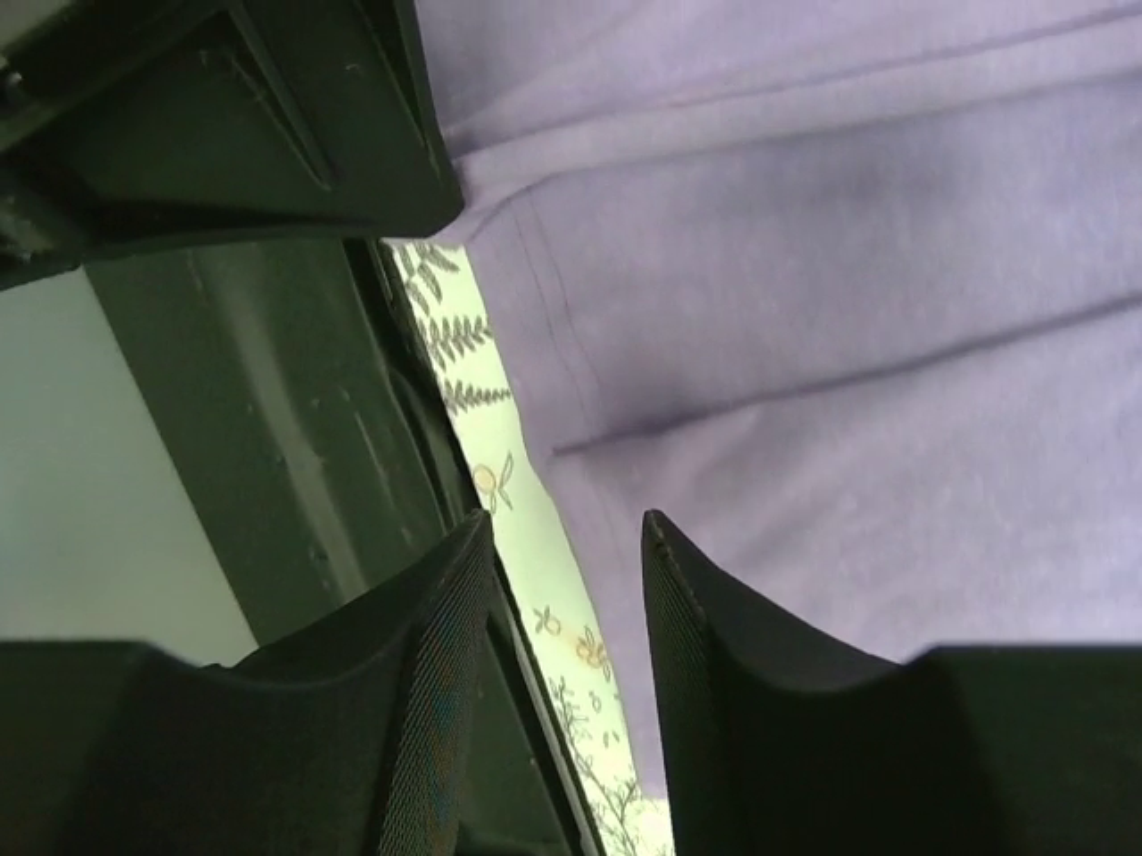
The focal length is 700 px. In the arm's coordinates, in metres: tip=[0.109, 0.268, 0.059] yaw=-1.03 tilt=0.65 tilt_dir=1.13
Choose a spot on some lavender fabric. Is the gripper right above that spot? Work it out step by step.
Lavender fabric: at (807, 254)
Going straight down, the gripper lands at: (635, 453)
Error right in the image ≈ 0.040 m
Error up in the image ≈ 0.054 m
Image right, in the arm's axes = (cos(yaw), sin(yaw)) = (cos(-1.03), sin(-1.03)) = (0.515, -0.857)
Image up, in the arm's axes = (-sin(yaw), cos(yaw)) = (0.857, 0.515)
Move = error right × image right + error up × image up = 0.040 × (0.515, -0.857) + 0.054 × (0.857, 0.515) = (0.067, -0.006) m
New position = tip + move = (0.109, 0.268) + (0.067, -0.006) = (0.176, 0.262) m
Distance to move = √(0.067² + (-0.006)²) = 0.067 m
Lined up (within 0.02 m)? 0.067 ≥ 0.02, so no
